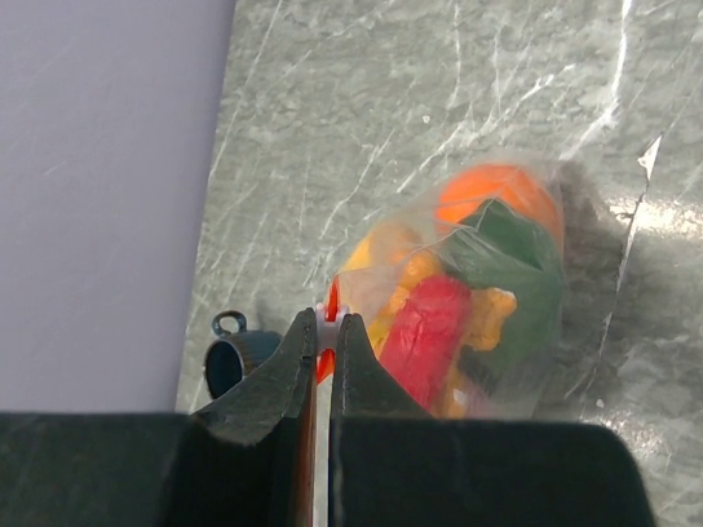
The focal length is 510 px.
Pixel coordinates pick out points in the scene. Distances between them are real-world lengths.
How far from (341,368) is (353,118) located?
41.8cm

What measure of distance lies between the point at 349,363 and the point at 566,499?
7.3cm

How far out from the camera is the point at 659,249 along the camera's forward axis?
31.2 cm

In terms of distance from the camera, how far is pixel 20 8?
20.04 inches

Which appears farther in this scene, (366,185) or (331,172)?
(331,172)

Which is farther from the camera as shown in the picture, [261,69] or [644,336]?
[261,69]

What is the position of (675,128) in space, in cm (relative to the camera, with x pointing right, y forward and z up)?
(19.8, 30.8, 8.2)

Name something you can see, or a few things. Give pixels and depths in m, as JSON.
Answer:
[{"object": "table", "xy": [442, 84], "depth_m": 0.420}, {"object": "fake food", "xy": [442, 330], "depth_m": 0.224}]

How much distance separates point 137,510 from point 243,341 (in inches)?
19.52

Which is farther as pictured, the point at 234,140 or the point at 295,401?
the point at 234,140

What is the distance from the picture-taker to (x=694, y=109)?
301 mm

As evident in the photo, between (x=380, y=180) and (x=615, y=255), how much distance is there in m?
0.210

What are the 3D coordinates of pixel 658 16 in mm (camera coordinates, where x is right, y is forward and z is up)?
(192, 315, 155)

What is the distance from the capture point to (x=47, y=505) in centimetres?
3.0

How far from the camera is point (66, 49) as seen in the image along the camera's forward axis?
546 mm

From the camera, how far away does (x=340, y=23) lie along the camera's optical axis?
501mm

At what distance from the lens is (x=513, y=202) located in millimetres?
287

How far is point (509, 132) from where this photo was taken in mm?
380
